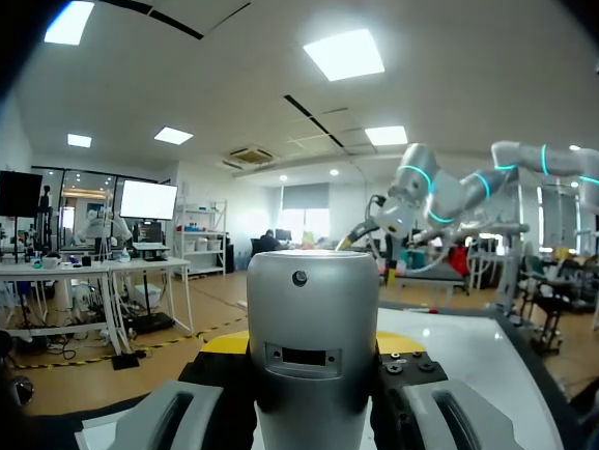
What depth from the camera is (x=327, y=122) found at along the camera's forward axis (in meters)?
2.93

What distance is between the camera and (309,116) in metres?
2.77

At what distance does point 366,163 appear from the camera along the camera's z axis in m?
4.15

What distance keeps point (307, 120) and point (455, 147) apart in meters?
2.55

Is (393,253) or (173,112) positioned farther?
(173,112)

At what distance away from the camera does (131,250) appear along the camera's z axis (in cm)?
167.3

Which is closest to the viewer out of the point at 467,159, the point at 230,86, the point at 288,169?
the point at 230,86

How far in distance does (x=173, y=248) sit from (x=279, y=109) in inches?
141.02

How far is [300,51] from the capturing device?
1552 millimetres

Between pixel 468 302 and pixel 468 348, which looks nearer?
pixel 468 348

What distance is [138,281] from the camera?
3101mm

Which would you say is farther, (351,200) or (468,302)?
(351,200)

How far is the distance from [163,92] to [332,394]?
306.0cm

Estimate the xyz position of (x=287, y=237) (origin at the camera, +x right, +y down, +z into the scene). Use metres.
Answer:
(-0.309, 0.334, 5.676)

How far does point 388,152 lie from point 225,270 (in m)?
4.45

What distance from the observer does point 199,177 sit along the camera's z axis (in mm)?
4762

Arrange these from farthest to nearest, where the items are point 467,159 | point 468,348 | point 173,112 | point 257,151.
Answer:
point 257,151 → point 467,159 → point 173,112 → point 468,348

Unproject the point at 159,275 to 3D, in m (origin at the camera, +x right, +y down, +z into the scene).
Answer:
(-3.130, 1.045, 4.048)

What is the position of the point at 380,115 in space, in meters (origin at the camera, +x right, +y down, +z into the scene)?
(1.058, -1.493, 2.547)

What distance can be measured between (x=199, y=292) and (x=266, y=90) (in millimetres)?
3121

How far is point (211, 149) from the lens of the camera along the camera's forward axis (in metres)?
3.94

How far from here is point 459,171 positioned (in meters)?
3.58

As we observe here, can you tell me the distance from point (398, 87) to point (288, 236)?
14.468 ft
